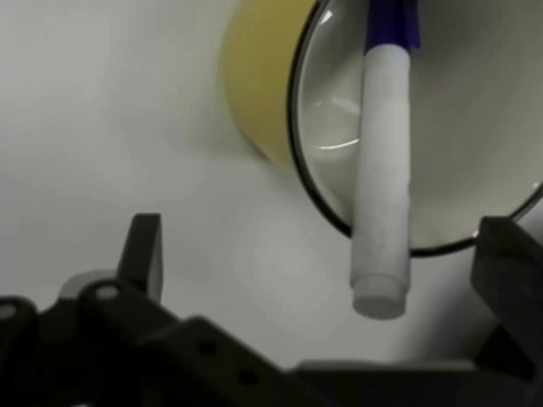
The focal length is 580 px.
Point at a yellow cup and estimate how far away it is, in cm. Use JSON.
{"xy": [261, 61], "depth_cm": 21.5}
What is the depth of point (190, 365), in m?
0.087
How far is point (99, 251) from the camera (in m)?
0.241
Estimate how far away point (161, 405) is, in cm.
9.5
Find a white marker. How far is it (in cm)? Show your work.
Position in the image: (382, 156)
Edge pixels: (358, 147), (410, 150)
Apparent size = sqrt((410 - 358)**2 + (150 - 147)**2) = 52 px
True size ~ 1.4 cm
Depth = focal length * true size / apparent size = 580 * 1.4 / 52 = 15.6 cm
